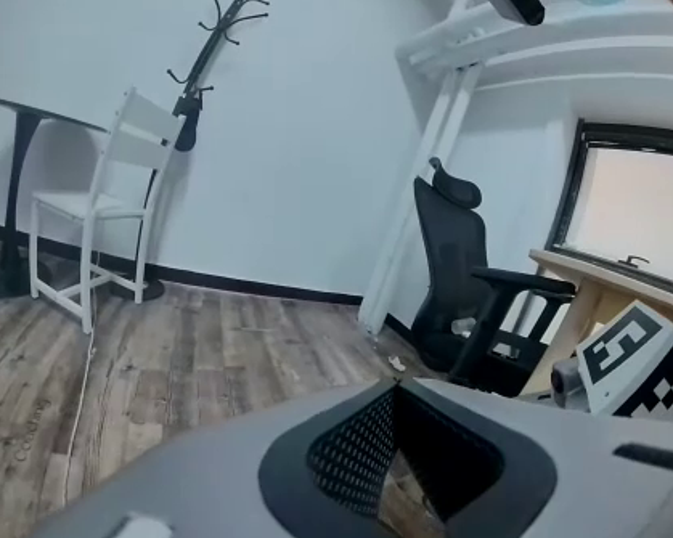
> Which is farther from the spot the photo was taken from, the spot at (413,309) or the spot at (243,338)?
The spot at (413,309) is the more distant one.
> Compute the depth of the spot at (397,228) in camera coordinates.
Depth: 1.59 m.
> Which of these two is further from the camera: the spot at (431,336), the spot at (571,146)?
That's the spot at (571,146).
> Find which of the spot at (370,159) and the spot at (428,138) lies farther from the camera.
The spot at (370,159) is the more distant one.
> In three-dimensional space, how far apart are the spot at (243,338) and the spot at (413,309)?
The distance is about 1.07 m.
> Can you measure the spot at (428,138) to the spot at (370,159)?
Around 0.44 m.
